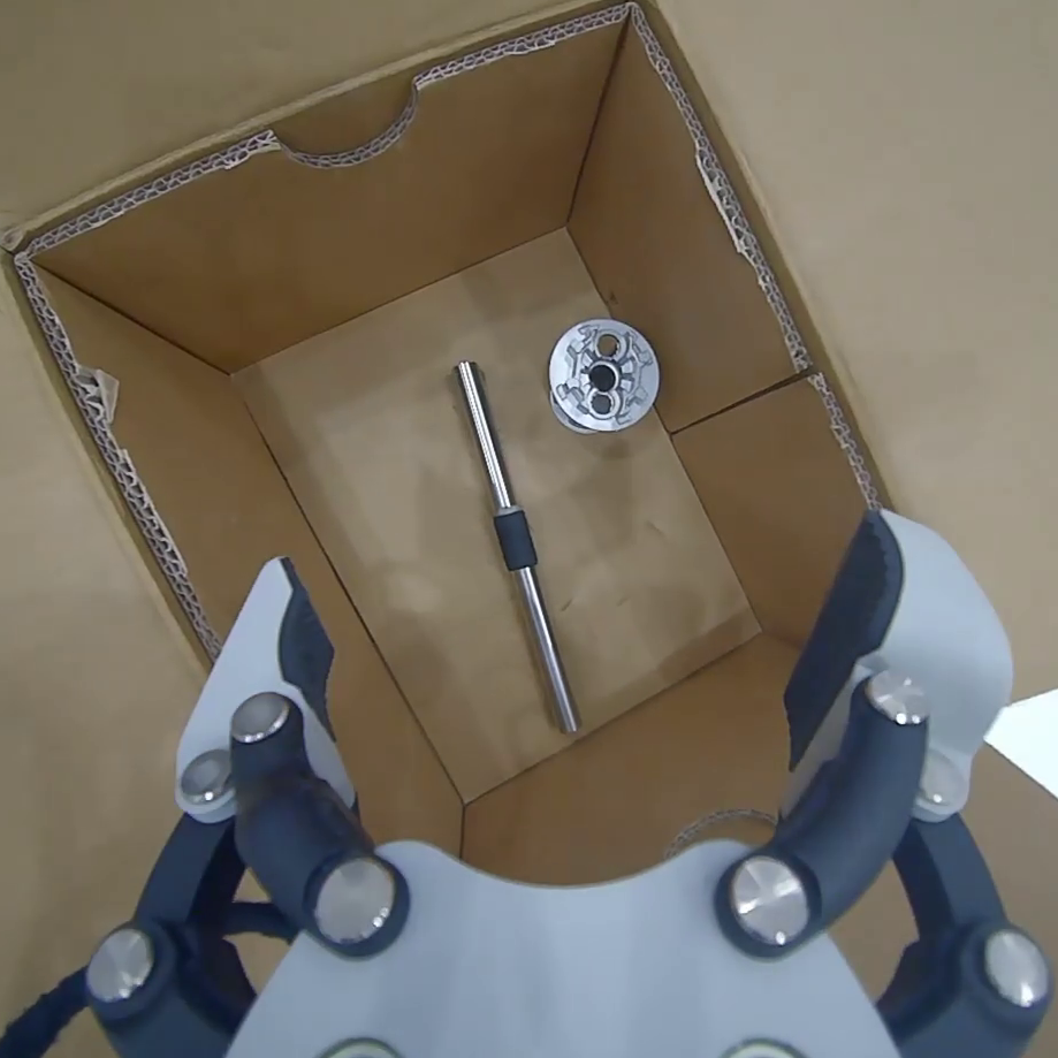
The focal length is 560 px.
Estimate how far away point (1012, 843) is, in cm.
18.3
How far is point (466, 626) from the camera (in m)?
0.332
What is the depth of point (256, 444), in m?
0.296
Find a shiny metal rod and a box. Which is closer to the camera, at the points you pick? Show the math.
Shiny metal rod: pixel (471, 380), depth ~ 32.2 cm
Box: pixel (281, 155), depth ~ 18.2 cm
Comparison: 18.2 < 32.2
Closer to the camera: box
